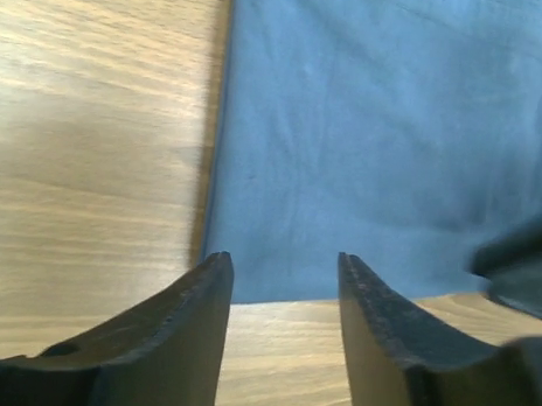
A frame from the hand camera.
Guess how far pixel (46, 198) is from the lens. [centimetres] 19.5
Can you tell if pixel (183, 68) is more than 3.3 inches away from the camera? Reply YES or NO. YES.
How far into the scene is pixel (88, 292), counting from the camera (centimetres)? 20.7
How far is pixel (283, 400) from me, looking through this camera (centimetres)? 26.3
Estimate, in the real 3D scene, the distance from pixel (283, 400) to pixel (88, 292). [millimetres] 129
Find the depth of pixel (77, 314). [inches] 3.8
